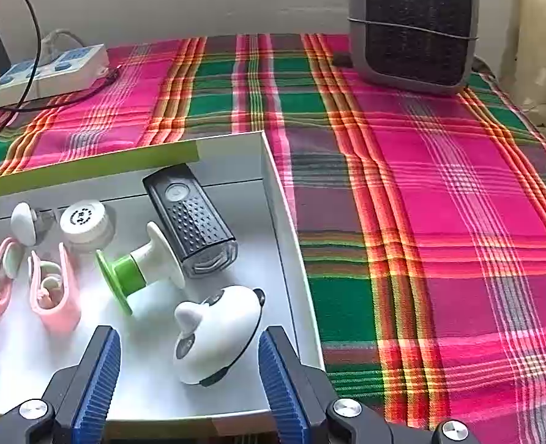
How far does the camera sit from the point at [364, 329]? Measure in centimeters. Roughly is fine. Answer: The depth is 16 cm.
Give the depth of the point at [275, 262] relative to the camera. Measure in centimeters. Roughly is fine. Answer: Roughly 19 cm from the viewpoint.
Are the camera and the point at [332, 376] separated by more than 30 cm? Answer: Nope.
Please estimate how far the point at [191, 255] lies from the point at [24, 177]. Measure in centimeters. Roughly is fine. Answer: Around 12 cm.
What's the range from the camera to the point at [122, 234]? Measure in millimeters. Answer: I'd say 197 mm.
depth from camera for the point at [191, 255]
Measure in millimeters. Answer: Maybe 161 mm.
